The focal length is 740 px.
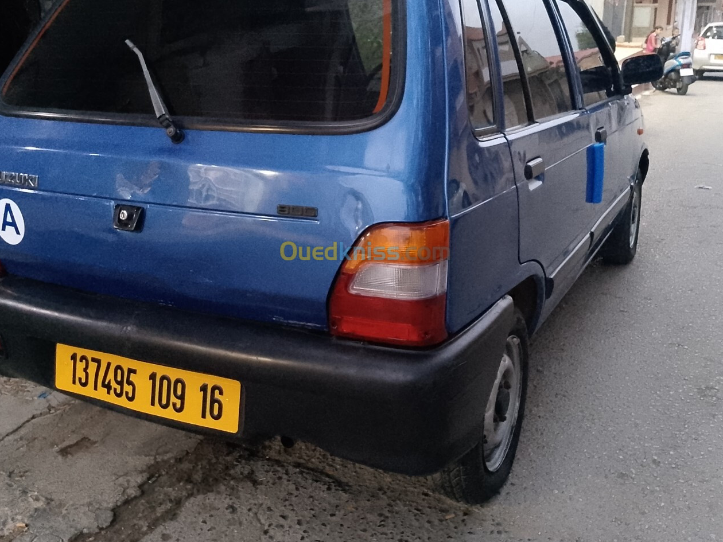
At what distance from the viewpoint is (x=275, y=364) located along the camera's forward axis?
188cm

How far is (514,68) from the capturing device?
7.97 feet

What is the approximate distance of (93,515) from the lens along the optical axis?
2366mm

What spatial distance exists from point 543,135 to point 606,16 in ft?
69.9

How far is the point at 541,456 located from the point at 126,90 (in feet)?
6.39

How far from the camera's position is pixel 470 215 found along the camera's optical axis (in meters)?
1.95

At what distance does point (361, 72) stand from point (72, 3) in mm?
1108

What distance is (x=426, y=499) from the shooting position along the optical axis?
251 cm

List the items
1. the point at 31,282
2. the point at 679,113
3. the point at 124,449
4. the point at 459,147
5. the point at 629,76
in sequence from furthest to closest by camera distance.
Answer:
1. the point at 679,113
2. the point at 629,76
3. the point at 124,449
4. the point at 31,282
5. the point at 459,147

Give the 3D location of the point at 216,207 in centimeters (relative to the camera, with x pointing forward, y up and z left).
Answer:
(191, 16, 38)

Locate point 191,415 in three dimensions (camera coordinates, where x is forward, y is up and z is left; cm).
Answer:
(202, -39, 46)

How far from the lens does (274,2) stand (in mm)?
2006

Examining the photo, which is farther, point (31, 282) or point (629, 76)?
point (629, 76)

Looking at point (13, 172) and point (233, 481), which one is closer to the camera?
point (13, 172)

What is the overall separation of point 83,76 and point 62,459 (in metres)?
1.36

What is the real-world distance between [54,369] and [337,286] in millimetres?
940

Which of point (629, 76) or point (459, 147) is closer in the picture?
point (459, 147)

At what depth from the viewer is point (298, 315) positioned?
6.30 feet

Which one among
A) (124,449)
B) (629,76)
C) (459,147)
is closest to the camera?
(459,147)

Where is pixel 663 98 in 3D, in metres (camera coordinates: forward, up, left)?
(16.92, 3.99, -6.99)

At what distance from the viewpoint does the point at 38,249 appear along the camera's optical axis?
7.21 feet

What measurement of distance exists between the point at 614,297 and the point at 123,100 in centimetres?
326

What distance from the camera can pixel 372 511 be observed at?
8.01ft
